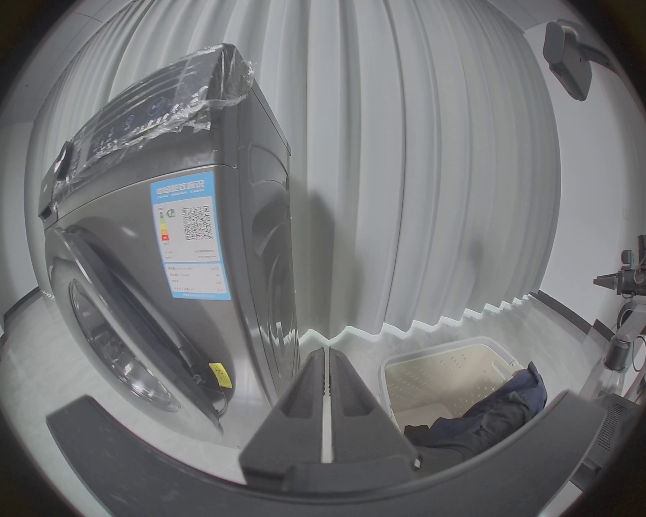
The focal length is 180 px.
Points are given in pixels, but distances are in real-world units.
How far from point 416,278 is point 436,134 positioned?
2.134ft

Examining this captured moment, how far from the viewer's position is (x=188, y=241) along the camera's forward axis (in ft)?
0.412

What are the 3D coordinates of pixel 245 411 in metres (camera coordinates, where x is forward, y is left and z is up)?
(0.223, 0.132, -0.261)

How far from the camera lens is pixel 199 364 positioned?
0.593 feet

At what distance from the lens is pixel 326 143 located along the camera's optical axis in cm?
57.7

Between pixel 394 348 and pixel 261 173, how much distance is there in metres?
0.930

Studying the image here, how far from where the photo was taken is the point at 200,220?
0.397 feet

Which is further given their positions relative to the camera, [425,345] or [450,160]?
[425,345]

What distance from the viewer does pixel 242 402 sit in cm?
21.1

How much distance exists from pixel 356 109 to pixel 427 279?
2.870 ft

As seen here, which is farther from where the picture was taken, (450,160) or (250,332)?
(450,160)

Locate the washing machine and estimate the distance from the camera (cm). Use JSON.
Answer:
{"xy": [201, 270], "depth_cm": 13.5}

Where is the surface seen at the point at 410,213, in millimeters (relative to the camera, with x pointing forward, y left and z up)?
(716, -392, 197)

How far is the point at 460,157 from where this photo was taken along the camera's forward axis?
0.609 metres

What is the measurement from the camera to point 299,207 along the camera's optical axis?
65.9cm

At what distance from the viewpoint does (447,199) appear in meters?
0.700

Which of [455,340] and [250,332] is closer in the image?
[250,332]

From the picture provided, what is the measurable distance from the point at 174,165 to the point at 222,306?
0.427ft
